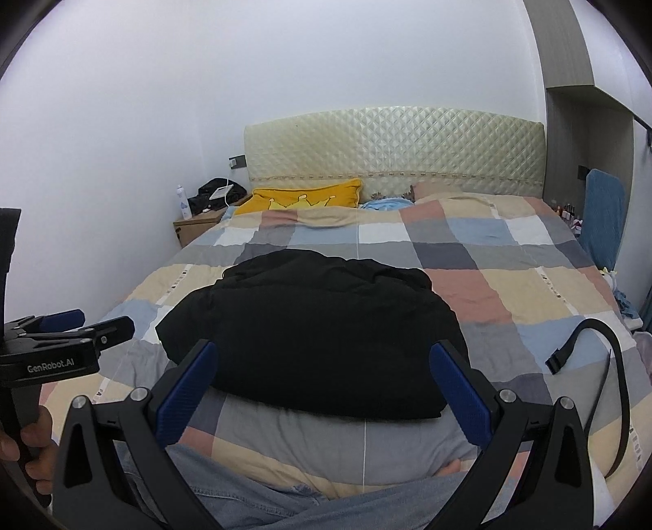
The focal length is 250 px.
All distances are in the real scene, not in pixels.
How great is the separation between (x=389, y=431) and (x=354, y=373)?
116mm

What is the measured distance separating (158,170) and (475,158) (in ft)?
6.037

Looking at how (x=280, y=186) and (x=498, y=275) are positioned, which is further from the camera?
(x=280, y=186)

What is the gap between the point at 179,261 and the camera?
92.3cm

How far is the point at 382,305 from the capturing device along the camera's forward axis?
375mm

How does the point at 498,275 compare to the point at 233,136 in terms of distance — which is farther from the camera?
the point at 233,136

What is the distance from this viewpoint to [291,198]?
1228mm

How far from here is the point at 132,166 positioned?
1.058 metres

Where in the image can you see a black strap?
[618, 356]

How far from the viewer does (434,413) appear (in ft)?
0.970

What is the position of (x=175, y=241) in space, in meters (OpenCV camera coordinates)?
(-1.001, -0.176, 1.480)

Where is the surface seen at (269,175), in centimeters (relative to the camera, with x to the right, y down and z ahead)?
(-32.8, -55.3, 141.3)

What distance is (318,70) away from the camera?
3.579 feet

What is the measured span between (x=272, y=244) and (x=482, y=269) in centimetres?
74.6

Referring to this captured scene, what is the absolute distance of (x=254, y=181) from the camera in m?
1.461

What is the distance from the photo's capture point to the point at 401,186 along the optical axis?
1.224m

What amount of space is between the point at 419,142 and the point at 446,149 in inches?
5.62

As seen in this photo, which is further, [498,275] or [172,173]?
[172,173]
